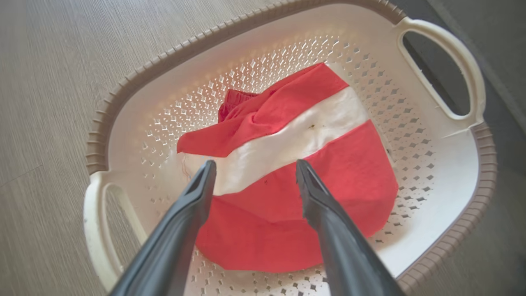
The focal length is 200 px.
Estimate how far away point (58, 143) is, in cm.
28.2
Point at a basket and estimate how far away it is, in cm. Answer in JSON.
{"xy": [294, 34], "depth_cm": 19.9}
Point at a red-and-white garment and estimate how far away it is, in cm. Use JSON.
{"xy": [304, 120], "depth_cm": 18.0}
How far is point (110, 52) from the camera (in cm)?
31.9
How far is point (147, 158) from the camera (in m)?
0.181
